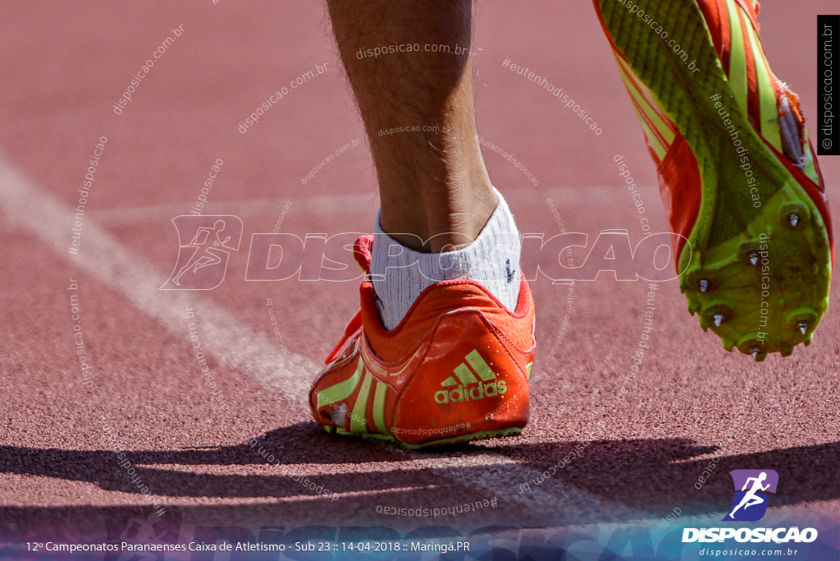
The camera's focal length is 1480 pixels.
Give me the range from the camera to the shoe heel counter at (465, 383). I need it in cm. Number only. 93.0
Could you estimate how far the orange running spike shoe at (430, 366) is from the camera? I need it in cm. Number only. 93.0
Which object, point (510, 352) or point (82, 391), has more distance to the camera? point (82, 391)
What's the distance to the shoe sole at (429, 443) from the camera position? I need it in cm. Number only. 94.3
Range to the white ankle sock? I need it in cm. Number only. 93.1
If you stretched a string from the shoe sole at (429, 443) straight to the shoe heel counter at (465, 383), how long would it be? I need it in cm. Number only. 4.7
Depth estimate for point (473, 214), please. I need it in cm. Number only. 94.8
